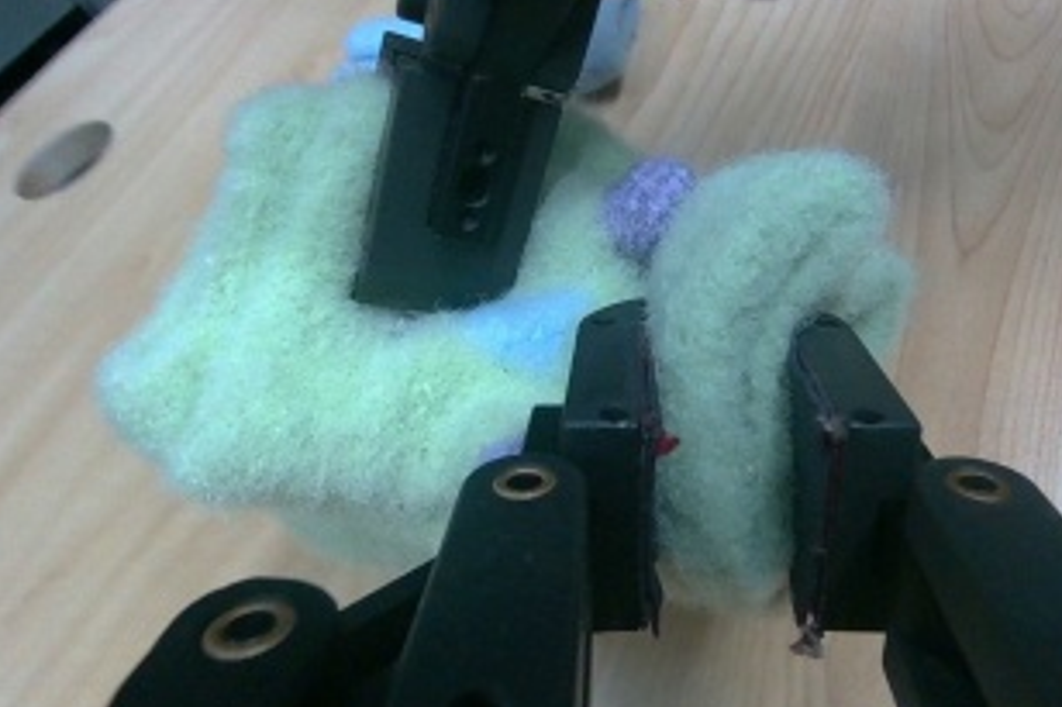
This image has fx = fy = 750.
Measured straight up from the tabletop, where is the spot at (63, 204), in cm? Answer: 0 cm
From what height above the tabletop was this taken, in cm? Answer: 17 cm
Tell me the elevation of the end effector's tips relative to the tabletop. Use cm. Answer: 7 cm
